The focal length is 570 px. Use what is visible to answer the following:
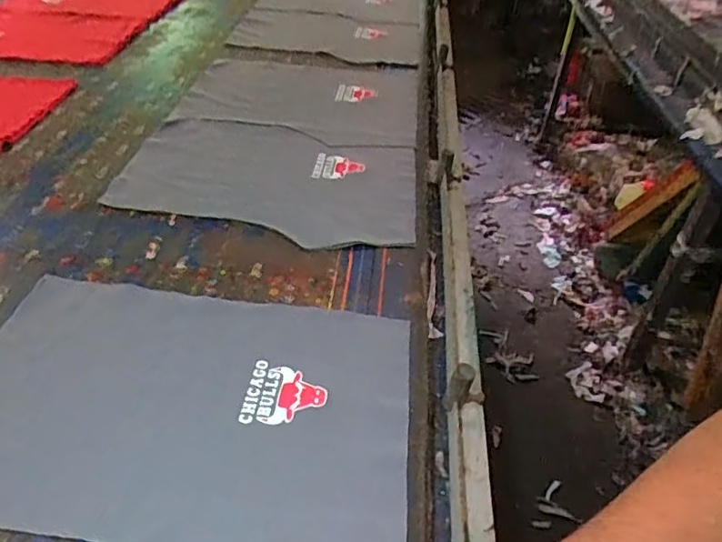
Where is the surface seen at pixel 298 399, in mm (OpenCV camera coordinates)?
(-65, 135, 598)

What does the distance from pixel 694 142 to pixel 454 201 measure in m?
0.751

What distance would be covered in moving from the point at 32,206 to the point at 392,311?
557 mm

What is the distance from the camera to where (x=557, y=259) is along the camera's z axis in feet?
7.210

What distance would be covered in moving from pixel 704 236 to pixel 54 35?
5.608ft

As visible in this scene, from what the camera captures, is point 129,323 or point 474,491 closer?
point 474,491

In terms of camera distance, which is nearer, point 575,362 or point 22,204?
point 22,204

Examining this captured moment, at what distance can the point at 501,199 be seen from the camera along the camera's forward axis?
2515mm

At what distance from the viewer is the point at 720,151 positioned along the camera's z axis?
4.289 ft

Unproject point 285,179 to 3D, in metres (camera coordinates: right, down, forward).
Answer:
(-0.120, -0.146, 0.914)

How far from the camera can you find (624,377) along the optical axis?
1.745 m

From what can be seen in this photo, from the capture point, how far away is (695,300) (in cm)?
177.1

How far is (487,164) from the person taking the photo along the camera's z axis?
8.921 ft

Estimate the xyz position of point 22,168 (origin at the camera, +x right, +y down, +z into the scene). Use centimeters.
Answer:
(-54.3, -16.4, 91.6)

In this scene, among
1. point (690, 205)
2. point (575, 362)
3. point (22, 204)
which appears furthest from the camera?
point (575, 362)

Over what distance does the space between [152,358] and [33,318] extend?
159mm

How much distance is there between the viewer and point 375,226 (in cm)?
84.3

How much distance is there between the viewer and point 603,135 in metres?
2.601

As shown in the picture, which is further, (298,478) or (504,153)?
(504,153)

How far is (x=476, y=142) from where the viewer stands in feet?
9.093

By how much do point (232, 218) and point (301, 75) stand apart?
20.67 inches

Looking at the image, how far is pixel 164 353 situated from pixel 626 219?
161.9cm

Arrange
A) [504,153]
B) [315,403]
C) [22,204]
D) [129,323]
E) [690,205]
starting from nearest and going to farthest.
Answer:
[315,403] → [129,323] → [22,204] → [690,205] → [504,153]
